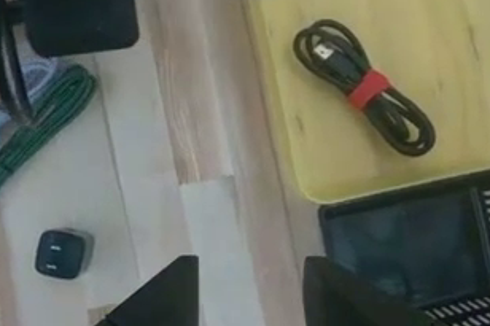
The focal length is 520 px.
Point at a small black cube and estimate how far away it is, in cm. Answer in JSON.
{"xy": [66, 245], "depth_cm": 35.6}
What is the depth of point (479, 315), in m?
0.374
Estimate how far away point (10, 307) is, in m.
0.395
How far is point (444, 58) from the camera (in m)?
0.411
